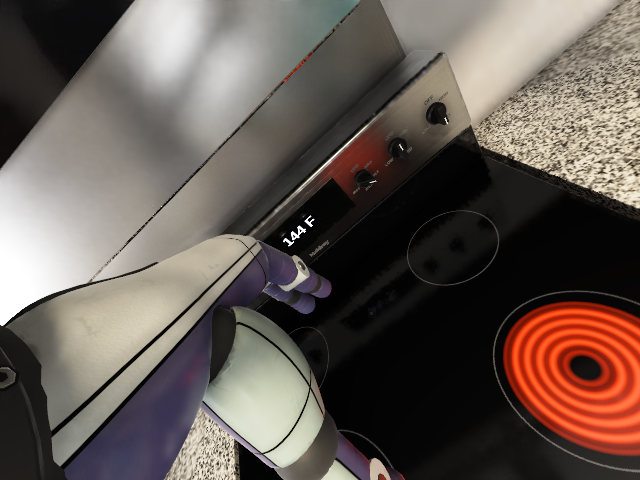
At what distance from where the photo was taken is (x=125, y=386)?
50 millimetres

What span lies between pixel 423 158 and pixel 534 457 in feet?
1.507

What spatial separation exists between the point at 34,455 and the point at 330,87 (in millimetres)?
582

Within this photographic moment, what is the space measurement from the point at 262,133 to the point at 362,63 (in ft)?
0.726

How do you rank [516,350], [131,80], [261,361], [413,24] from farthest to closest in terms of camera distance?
[413,24]
[516,350]
[131,80]
[261,361]

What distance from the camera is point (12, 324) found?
55mm

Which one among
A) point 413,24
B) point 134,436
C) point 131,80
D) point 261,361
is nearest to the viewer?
point 134,436

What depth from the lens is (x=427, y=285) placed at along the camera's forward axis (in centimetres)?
51.4

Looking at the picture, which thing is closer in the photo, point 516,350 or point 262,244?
point 262,244

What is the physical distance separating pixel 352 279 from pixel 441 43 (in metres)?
0.494

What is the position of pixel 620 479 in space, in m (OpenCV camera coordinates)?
(0.290, 0.231, 0.278)

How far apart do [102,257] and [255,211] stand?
395mm

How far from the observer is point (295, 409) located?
80mm

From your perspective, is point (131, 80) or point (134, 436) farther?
point (131, 80)

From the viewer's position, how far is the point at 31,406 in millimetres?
41

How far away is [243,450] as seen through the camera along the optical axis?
22.21 inches

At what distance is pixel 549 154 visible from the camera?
513 mm

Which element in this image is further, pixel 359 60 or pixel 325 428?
pixel 359 60

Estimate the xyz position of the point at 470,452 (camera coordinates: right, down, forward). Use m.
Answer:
(0.186, 0.263, 0.356)

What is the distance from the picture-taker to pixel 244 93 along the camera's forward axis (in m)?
0.143

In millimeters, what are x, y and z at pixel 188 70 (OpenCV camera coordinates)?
(-60, -78, 132)

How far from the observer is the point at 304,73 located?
503 millimetres

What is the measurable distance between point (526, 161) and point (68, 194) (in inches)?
25.71
